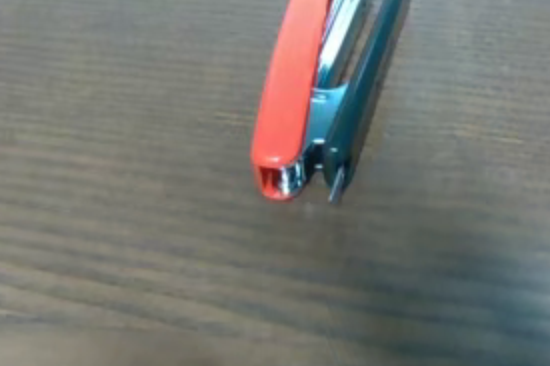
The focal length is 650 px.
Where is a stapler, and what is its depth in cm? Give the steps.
Location: (315, 111)
Edges: (272, 59), (377, 92)
Size in the image = √((377 − 272)² + (92 − 59)²) = 110 px
Physical size ≈ 3.6 cm
Depth = focal length × physical size ÷ size in the image = 650 × 3.6 ÷ 110 = 21.3 cm
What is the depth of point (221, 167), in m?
0.22
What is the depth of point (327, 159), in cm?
19.9
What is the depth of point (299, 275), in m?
0.20
